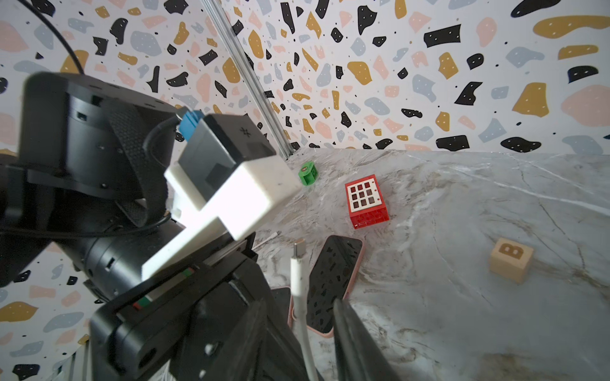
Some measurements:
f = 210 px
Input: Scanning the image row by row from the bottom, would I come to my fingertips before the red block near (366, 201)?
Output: yes
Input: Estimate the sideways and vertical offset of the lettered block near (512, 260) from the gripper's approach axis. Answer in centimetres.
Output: right by 23.1 cm; down by 8.2 cm
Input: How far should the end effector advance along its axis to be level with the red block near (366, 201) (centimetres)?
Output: roughly 27.7 cm
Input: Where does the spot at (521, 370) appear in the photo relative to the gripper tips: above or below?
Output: below
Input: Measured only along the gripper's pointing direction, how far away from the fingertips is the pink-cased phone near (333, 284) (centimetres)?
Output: roughly 17.1 cm
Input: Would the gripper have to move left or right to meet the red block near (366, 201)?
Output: right
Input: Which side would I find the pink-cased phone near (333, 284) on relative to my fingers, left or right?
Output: right
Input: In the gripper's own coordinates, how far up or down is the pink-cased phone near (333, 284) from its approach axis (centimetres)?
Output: down by 18.1 cm
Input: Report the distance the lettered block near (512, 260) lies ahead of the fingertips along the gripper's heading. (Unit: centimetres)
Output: roughly 11.6 cm
